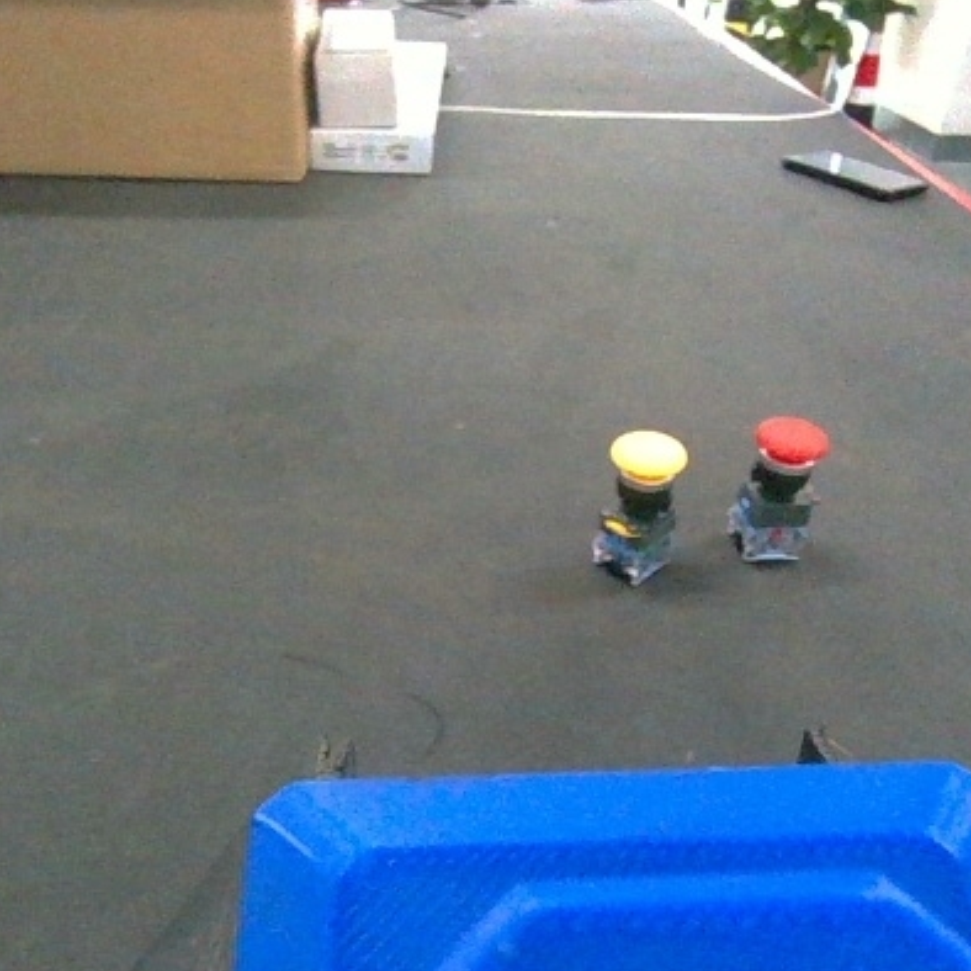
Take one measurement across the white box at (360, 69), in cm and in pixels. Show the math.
Real span ≈ 8.4 cm
Edges: (316, 69), (393, 69)
Apparent span = 393 - 316 = 77 px
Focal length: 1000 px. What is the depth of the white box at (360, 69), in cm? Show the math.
Depth = focal length · real span / apparent span = 1000 · 8.4 / 77 = 109.1 cm
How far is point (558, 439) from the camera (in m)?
0.687
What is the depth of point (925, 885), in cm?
6.5
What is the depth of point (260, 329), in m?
0.819
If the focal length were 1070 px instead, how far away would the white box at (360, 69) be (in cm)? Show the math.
Depth = focal length · real span / apparent span = 1070 · 8.4 / 77 = 116.7 cm
